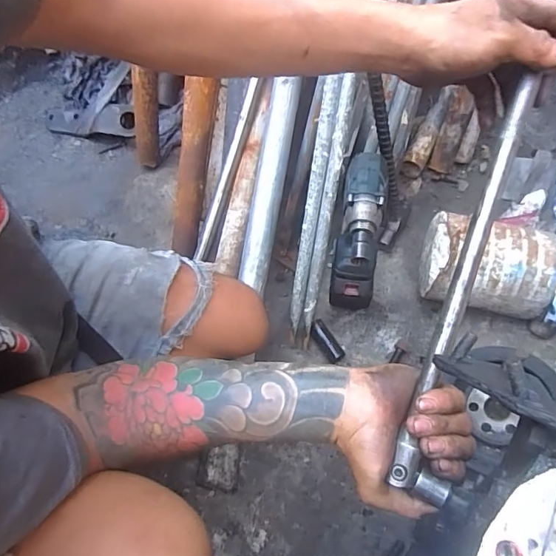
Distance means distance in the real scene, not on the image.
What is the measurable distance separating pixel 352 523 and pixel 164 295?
448 mm

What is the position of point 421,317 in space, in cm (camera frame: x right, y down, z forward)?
(26.1, 7.2, 79.7)

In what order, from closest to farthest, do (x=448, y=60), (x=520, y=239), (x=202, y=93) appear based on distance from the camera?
(x=448, y=60), (x=520, y=239), (x=202, y=93)

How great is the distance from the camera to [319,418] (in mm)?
319

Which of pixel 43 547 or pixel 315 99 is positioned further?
pixel 315 99

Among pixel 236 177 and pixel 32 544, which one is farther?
pixel 236 177

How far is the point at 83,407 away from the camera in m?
0.349

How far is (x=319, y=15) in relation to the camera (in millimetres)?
326

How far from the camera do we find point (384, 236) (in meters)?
0.853

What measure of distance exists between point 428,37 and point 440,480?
1.014 ft

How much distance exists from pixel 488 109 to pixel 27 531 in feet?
1.531

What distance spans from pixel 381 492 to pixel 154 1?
373mm

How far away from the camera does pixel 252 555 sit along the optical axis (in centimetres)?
64.8

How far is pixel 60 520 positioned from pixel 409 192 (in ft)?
2.710

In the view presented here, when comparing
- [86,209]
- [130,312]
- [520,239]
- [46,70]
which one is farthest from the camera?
[46,70]

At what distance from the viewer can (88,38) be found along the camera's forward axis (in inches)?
13.26

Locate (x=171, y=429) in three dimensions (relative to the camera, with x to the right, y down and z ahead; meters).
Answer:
(-0.079, 0.114, 0.338)

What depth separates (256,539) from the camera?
0.656 m

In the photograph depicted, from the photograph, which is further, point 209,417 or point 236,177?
point 236,177

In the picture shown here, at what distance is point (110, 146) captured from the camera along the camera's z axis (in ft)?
3.381

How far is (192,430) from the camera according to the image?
337mm

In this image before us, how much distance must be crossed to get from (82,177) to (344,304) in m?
0.624

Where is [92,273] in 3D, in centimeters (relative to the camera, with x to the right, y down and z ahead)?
(-21.3, -0.5, 53.0)
